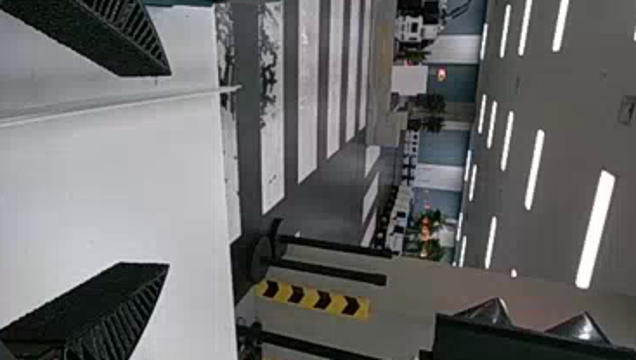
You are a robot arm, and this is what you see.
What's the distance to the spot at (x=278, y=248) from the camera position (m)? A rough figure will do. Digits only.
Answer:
2.9
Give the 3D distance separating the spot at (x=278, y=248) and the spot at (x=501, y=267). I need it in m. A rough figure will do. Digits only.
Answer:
5.7
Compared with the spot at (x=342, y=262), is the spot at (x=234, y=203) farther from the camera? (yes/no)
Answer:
No.
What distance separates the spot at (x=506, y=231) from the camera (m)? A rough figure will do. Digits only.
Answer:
7.1
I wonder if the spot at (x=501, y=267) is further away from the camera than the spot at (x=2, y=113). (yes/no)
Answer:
Yes.
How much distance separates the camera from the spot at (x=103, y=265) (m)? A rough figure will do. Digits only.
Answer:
0.4
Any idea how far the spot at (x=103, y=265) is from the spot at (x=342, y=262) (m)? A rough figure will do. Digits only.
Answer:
2.8
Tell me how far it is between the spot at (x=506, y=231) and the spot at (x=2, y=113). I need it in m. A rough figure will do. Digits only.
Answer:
7.9
